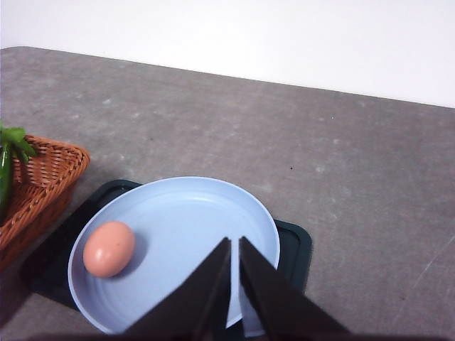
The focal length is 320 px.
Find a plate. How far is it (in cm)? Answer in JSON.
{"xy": [207, 214], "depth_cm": 37.3}
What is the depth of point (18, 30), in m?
0.829
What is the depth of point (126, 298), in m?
0.293
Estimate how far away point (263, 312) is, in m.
0.072
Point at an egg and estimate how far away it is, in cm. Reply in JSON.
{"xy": [109, 249], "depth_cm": 29.0}
